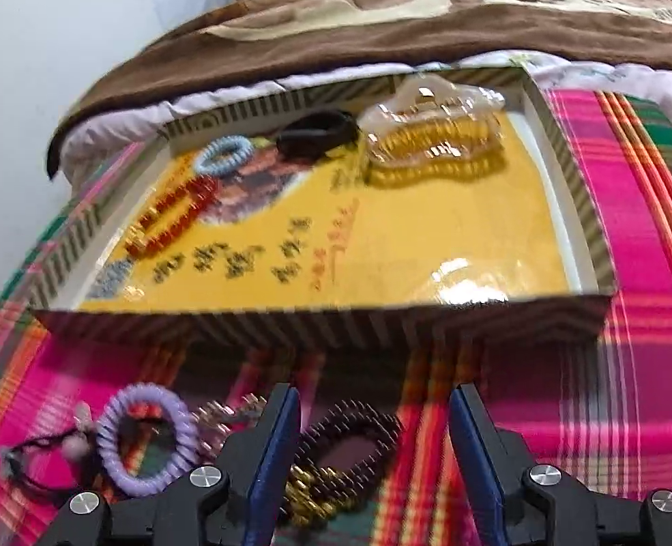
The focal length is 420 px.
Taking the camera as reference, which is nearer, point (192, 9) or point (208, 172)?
point (208, 172)

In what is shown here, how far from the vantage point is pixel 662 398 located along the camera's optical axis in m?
0.122

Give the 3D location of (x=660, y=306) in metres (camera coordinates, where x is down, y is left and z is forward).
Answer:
(0.014, -0.145, 0.148)

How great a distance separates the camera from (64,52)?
46.16 inches

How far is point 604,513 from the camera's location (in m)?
0.061

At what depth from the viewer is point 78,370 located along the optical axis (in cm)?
21.5

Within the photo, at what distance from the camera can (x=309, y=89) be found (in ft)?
1.059

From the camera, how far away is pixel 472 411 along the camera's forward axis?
3.79 inches

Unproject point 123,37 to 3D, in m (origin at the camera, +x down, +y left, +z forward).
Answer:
(-1.011, 0.932, 1.437)

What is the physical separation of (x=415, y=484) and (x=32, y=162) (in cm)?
155.2

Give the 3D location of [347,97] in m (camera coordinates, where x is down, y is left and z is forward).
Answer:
(-0.142, -0.007, 0.320)

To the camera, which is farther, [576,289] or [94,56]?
[94,56]

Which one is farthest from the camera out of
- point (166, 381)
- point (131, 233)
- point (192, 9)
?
point (192, 9)

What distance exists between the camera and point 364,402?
0.161 meters

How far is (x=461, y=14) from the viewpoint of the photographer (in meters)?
0.652

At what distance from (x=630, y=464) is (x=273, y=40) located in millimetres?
851

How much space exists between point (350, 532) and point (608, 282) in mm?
130

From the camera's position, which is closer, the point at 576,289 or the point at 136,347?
the point at 576,289

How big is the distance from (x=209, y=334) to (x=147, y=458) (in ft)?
0.217

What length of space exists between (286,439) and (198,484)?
0.097ft

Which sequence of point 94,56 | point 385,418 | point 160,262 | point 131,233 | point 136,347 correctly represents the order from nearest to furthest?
point 385,418 < point 136,347 < point 160,262 < point 131,233 < point 94,56

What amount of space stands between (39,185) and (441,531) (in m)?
1.567

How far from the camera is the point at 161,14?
1606 mm
